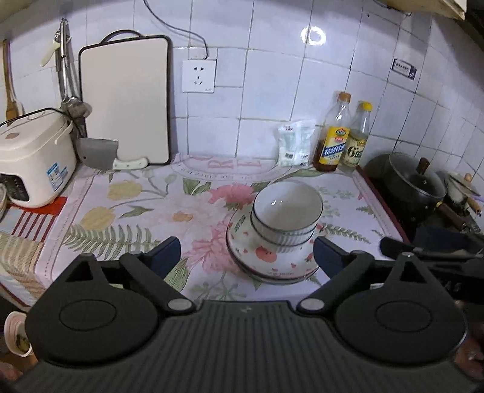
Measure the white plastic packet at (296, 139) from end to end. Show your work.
Physical span ≈ 13.2 cm
Edges: (296, 165), (297, 121)
Span in pixels = sqrt((297 - 296)^2 + (165 - 121)^2) = 44 px
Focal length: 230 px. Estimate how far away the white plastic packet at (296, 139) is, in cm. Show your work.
Depth = focal length * physical span / span in pixels = 230 * 13.2 / 44 = 69.0 cm
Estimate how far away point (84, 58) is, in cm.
42.2
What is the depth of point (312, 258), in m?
0.408
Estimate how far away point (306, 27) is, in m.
0.465
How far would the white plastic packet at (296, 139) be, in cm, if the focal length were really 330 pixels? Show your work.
Depth = focal length * physical span / span in pixels = 330 * 13.2 / 44 = 99.0 cm
